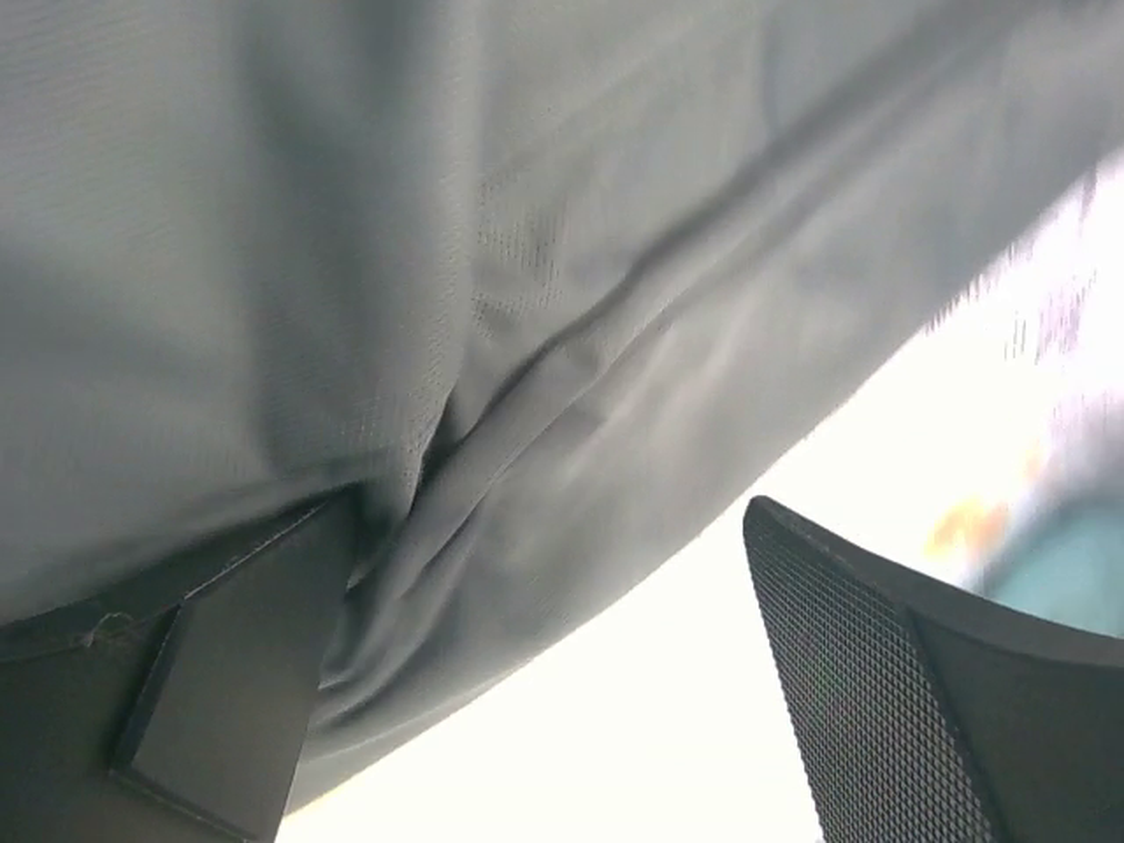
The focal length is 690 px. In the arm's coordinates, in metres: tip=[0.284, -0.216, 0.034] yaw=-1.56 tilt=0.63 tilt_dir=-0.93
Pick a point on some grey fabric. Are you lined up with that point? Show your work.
Grey fabric: pixel (524, 267)
Where the gripper would land if it went straight down: (507, 475)
Gap right in the picture ≈ 0.004 m
Gap up in the picture ≈ 0.049 m
Picture right, in the arm's axes = (cos(yaw), sin(yaw)) = (cos(-1.56), sin(-1.56)) = (0.011, -1.000)
Picture up, in the arm's axes = (-sin(yaw), cos(yaw)) = (1.000, 0.011)
Move = gap right * picture right + gap up * picture up = 0.004 * (0.011, -1.000) + 0.049 * (1.000, 0.011) = (0.049, -0.003) m
Goal = tip + move = (0.284, -0.216) + (0.049, -0.003) = (0.333, -0.219) m
Distance to move = sqrt(0.049^2 + (-0.003)^2) = 0.049 m
Lined up (within 0.02 m)? 0.049 >= 0.02, so no
